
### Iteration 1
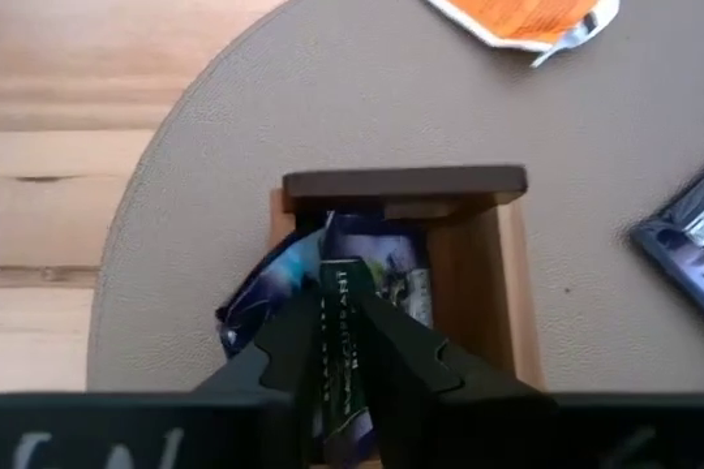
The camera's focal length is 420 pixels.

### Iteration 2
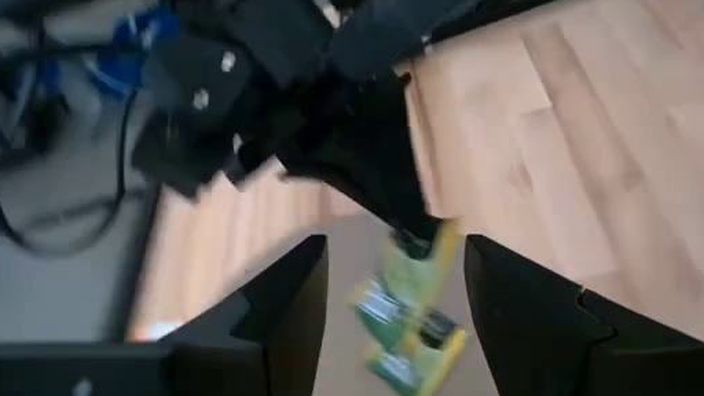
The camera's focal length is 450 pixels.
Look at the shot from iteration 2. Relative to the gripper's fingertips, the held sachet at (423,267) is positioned 2.0 cm to the right, 5.7 cm down and 9.0 cm forward.
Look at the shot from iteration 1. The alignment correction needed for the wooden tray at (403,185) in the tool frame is 1.5 cm to the right and 3.2 cm up.
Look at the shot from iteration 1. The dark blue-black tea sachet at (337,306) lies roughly 0.8 cm from the fingertips.
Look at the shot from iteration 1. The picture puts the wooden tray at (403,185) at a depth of 10.3 cm.
